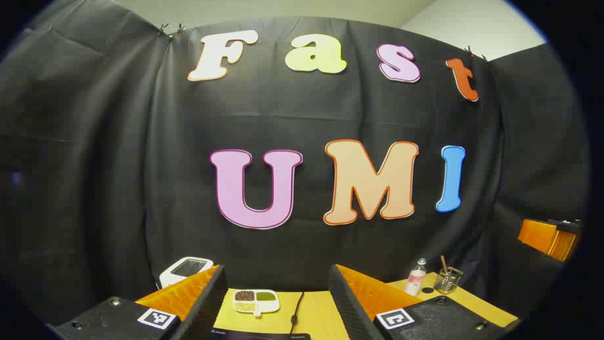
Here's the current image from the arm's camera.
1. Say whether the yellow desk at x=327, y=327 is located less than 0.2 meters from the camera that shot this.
no
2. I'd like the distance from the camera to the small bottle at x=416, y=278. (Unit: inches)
20.8 inches
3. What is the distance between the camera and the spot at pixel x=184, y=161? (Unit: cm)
63.9 centimeters
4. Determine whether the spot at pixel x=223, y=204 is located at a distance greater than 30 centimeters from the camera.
yes
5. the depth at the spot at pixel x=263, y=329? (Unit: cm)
40.6 centimeters
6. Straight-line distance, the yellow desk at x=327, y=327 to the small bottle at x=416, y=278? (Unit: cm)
33.5 centimeters
